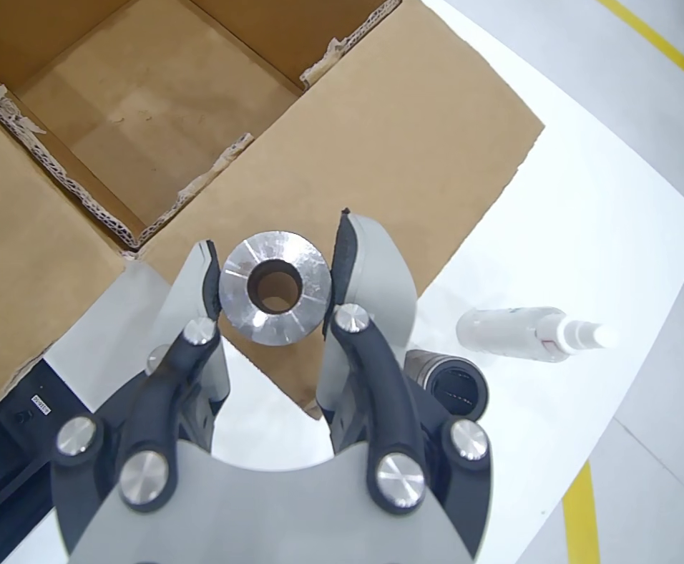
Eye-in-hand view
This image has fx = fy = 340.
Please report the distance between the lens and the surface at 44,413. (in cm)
53.5 cm

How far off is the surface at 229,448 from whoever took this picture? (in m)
0.300 m

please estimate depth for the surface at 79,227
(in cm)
14.7 cm

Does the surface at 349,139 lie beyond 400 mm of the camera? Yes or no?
no

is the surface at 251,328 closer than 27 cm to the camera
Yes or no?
yes

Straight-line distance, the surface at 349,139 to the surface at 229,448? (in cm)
27.2 cm

